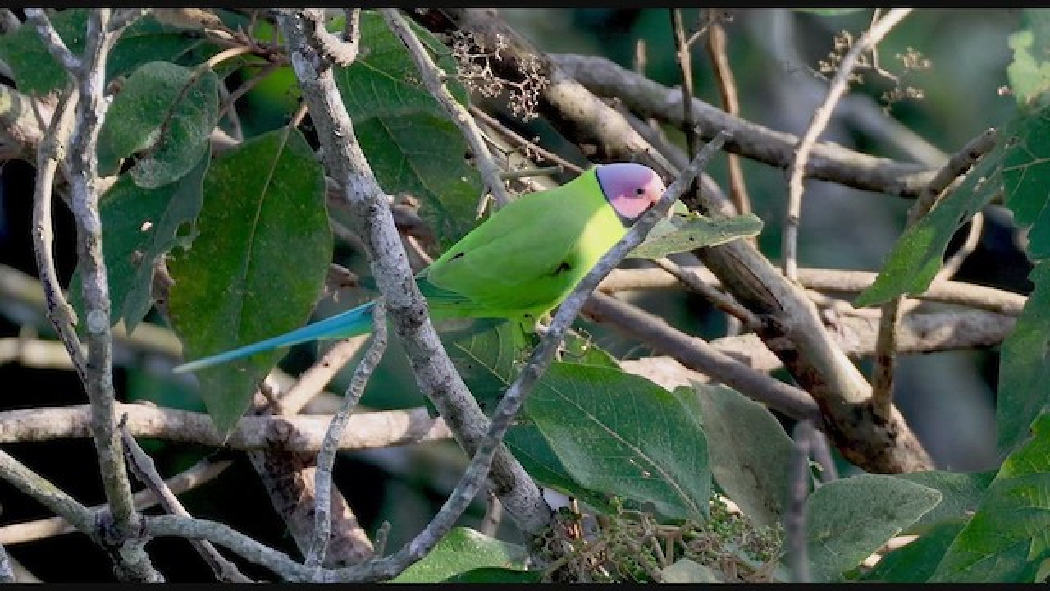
From this vantage point, how far off is the green leaf at x=251, y=263 in meters?
I'd estimate 1.27 meters.

Could you work out the distance between the green leaf at x=251, y=263 and the point at x=857, y=394 in meters?
Roughly 0.39 meters.

Report the depth value at the point at x=598, y=181. Measure in meters.
It's roughly 1.22 meters from the lens.

Say which is nearer to the lens: the point at x=371, y=137 or the point at x=415, y=345.
The point at x=415, y=345 is in front.

If I'm looking through this camera, how far away is the point at x=857, y=394 in meters?
About 1.38 meters.

